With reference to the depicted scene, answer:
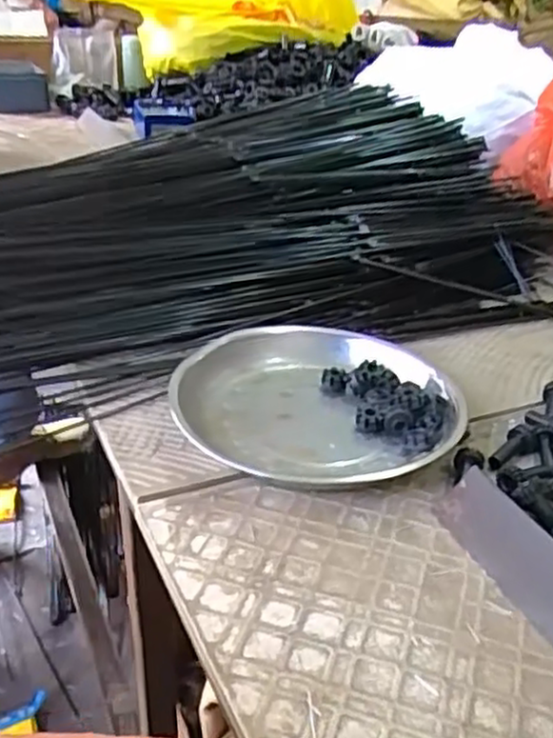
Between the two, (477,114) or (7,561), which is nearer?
(477,114)

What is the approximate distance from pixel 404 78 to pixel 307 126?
48.9cm

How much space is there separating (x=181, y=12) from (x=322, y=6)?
289 mm

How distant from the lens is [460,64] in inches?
43.72

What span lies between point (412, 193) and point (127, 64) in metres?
0.89

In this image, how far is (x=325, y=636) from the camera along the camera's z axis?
33.0cm

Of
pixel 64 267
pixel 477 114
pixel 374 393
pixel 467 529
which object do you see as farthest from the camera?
pixel 477 114

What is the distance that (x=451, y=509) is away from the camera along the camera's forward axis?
15.93 inches

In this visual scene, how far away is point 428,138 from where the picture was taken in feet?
2.45

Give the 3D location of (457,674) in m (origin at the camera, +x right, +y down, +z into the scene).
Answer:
(0.081, 0.136, 0.315)

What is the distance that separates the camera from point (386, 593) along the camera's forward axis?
35.7 centimetres

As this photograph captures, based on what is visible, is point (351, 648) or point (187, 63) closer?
point (351, 648)

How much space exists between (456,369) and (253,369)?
0.16 metres

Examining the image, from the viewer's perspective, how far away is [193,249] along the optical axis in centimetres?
62.4

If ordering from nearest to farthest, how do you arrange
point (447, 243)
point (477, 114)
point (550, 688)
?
point (550, 688) → point (447, 243) → point (477, 114)

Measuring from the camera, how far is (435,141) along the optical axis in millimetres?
743

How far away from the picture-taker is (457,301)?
66.0 cm

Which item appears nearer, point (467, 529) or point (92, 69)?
point (467, 529)

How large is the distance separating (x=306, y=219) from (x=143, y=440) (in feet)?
0.97

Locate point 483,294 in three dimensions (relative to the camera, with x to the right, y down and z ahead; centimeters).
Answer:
(19.4, -6.9, 67.5)

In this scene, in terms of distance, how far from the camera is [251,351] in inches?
21.25

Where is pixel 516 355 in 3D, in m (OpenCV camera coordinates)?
(0.201, -0.011, 0.601)

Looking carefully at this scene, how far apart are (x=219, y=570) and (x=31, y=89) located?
127.1 cm
